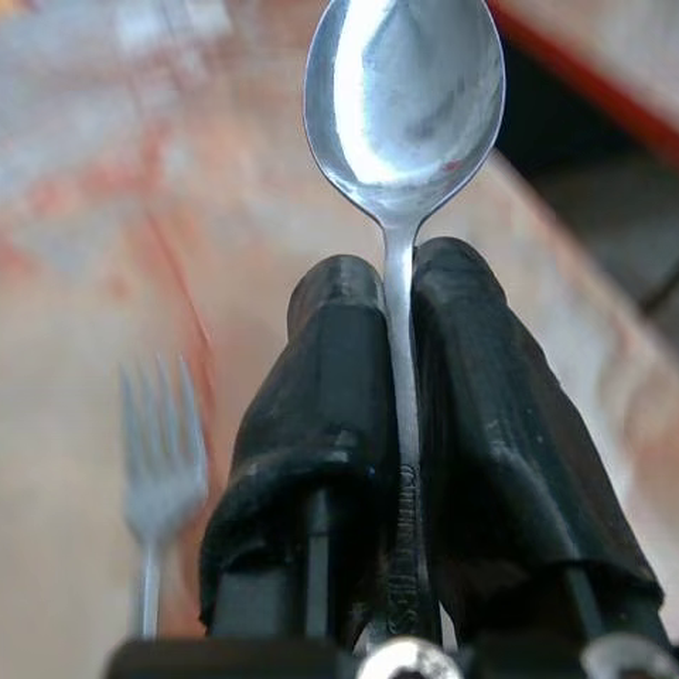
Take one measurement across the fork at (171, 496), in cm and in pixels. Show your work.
Actual span: about 2.2 cm
Opposite edges: (126, 498), (206, 495)
Apparent span = sqrt((206 - 126)^2 + (498 - 495)^2) = 80 px
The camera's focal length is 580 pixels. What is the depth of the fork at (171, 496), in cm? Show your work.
Depth = focal length * actual span / apparent span = 580 * 2.2 / 80 = 15.9 cm
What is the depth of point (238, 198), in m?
0.251
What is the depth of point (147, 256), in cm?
22.5
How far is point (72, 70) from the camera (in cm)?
34.0
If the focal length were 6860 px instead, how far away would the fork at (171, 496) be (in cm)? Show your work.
Depth = focal length * actual span / apparent span = 6860 * 2.2 / 80 = 188.7 cm
